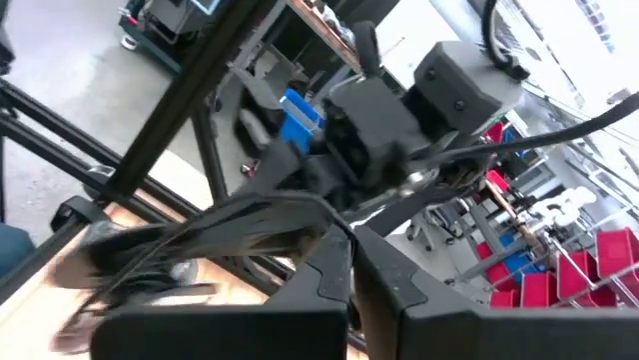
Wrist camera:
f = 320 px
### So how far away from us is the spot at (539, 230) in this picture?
3.03 m.

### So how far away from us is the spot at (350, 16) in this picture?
3.46 m.

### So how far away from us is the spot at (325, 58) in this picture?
2.96 m.

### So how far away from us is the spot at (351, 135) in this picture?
0.18 m.

